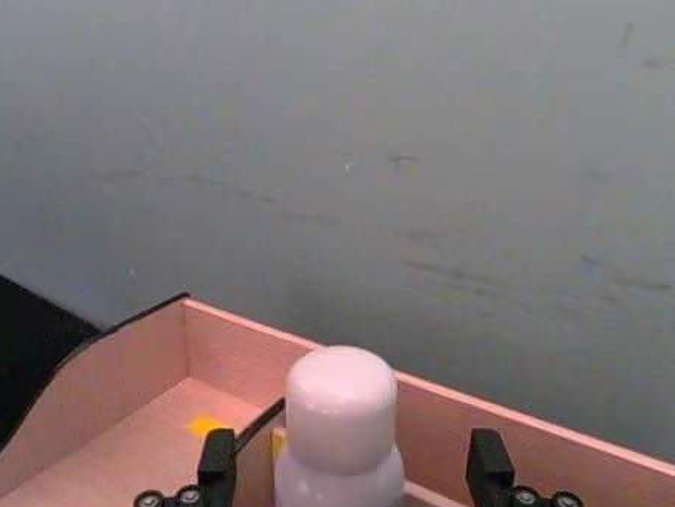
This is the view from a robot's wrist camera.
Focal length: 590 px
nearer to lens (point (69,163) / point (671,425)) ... point (671,425)
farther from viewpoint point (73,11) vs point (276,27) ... point (73,11)
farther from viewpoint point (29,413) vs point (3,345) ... point (3,345)
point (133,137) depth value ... 18 inches
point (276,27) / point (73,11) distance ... 9 inches
